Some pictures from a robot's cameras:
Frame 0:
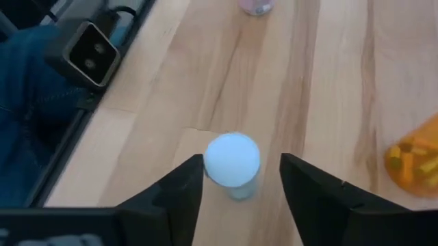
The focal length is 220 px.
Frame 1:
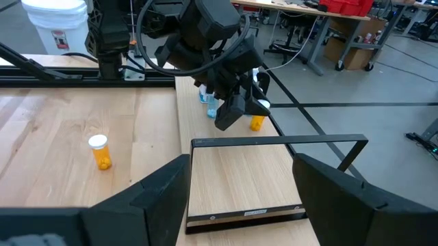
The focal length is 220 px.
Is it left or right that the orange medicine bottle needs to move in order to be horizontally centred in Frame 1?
right

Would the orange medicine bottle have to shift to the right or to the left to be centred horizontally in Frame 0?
left

